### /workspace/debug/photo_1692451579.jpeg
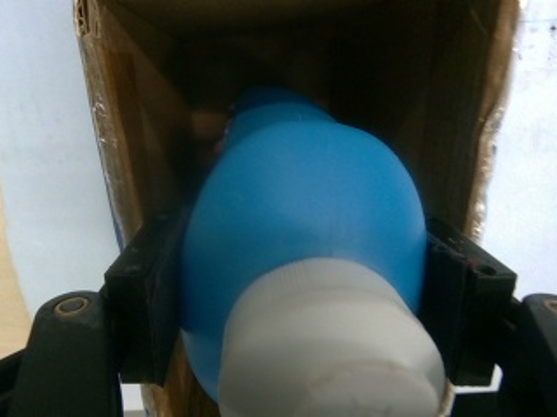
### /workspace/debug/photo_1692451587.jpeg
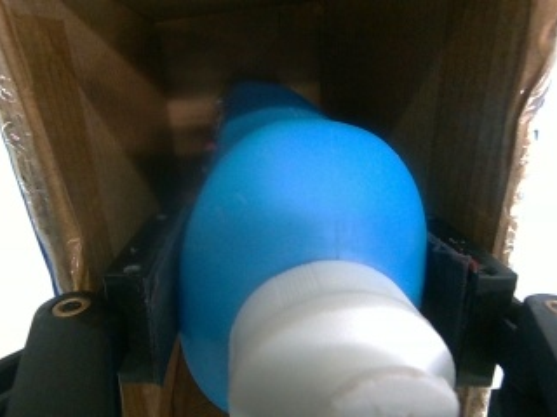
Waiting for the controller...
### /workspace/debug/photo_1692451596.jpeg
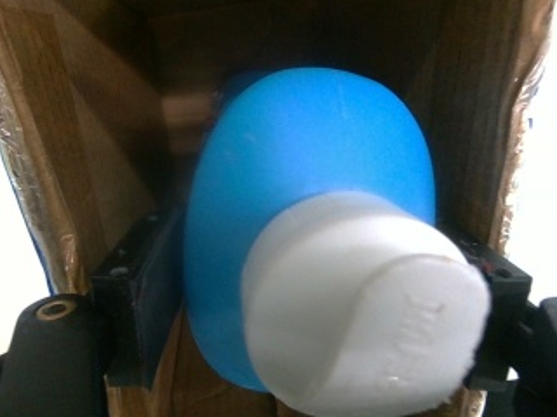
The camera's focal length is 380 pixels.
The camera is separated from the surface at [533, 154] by 0.285 m.
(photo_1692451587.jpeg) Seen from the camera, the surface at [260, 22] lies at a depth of 0.233 m.
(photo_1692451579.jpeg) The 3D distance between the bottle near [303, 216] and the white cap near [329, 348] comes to 0.029 m.
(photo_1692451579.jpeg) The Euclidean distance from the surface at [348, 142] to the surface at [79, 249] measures 0.273 m.
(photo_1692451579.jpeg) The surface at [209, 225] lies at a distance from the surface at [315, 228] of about 0.022 m.
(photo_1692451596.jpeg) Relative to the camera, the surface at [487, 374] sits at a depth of 0.079 m.
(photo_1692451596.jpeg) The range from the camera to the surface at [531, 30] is 0.078 m.
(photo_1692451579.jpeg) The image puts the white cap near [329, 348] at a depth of 0.052 m.
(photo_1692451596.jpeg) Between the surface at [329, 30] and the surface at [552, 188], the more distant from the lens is the surface at [552, 188].
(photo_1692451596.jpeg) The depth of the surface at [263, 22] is 0.233 m.
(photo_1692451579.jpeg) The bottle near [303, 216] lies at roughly 0.076 m from the camera.
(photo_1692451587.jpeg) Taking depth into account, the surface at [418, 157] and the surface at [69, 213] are 0.108 m apart.
